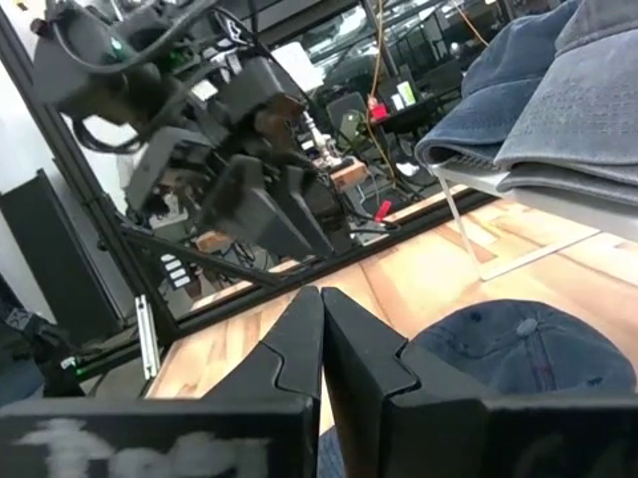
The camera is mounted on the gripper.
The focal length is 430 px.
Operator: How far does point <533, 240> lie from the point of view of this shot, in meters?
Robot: 0.602 meters
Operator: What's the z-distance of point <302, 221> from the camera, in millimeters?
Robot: 331 millimeters
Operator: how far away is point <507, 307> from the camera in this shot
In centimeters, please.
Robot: 40.0 centimeters
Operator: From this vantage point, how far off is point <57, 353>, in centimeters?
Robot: 82.5 centimeters
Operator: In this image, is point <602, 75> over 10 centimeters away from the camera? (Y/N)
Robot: Y
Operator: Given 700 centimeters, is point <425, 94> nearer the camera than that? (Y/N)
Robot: Y
